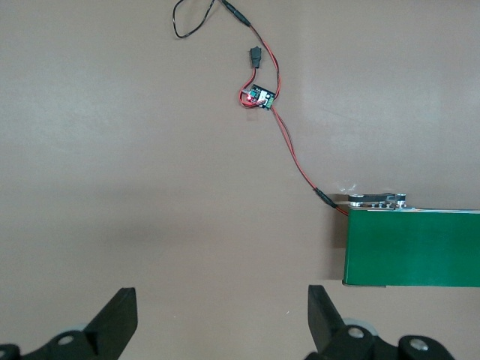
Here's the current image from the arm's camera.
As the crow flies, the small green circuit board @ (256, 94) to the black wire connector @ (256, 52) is 0.077 m.
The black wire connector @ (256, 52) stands 0.015 m high.
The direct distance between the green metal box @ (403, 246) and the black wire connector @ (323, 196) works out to 0.176 m.
